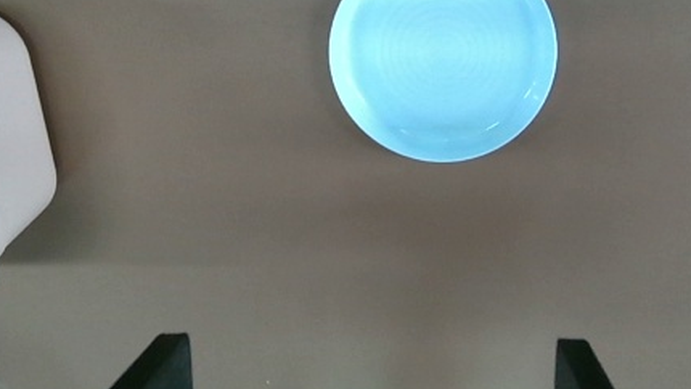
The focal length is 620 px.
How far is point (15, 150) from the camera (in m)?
0.49
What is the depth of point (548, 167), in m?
0.56
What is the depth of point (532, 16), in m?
0.50
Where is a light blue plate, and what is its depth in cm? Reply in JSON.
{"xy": [442, 31], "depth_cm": 51.2}
